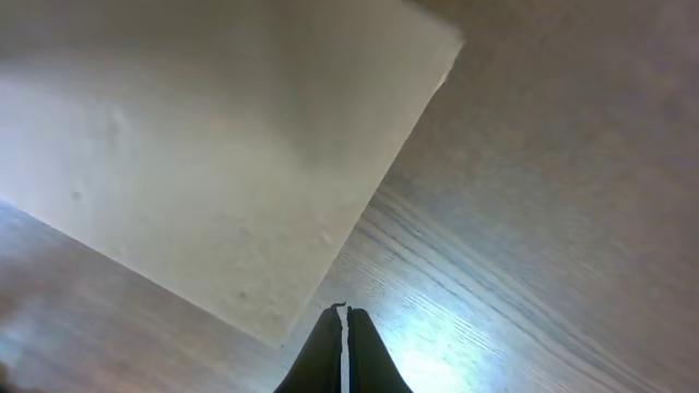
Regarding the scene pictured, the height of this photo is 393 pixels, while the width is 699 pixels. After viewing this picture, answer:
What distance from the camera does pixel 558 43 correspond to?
207 mm

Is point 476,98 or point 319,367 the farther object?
point 476,98

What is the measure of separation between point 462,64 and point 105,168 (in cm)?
19.3

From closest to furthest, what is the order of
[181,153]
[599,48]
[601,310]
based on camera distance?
[181,153], [599,48], [601,310]

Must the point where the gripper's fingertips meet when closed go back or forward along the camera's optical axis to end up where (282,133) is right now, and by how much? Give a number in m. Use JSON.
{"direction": "forward", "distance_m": 0.035}

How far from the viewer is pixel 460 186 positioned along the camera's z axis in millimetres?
235

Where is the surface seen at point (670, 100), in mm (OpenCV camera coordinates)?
(196, -57, 212)

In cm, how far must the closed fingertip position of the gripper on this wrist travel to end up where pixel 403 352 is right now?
20.6

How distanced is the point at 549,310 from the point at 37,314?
40.3 cm

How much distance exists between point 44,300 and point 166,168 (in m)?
0.248

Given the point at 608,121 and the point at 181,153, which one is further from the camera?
the point at 608,121

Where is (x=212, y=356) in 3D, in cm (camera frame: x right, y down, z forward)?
(-11.0, 13.2, 28.8)

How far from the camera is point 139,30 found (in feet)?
0.413

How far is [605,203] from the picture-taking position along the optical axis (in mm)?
233

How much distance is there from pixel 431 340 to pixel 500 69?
0.198 meters

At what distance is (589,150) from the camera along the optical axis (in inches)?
8.79

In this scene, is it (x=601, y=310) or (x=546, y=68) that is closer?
(x=546, y=68)

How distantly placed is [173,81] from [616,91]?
9.56 inches

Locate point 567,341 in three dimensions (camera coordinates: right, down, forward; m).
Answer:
(0.167, 0.110, 0.265)

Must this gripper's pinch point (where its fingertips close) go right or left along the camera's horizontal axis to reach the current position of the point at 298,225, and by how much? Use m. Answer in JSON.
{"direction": "left", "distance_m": 0.018}

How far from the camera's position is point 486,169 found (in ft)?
0.757

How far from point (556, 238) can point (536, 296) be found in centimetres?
4.6

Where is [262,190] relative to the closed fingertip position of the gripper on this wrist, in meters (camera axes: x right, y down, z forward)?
(-0.032, -0.037, 0.040)

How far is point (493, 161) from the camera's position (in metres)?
0.229

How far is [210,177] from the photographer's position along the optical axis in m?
0.135

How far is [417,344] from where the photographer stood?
27.3 centimetres

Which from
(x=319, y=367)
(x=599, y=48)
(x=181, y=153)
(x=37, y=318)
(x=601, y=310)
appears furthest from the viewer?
(x=37, y=318)
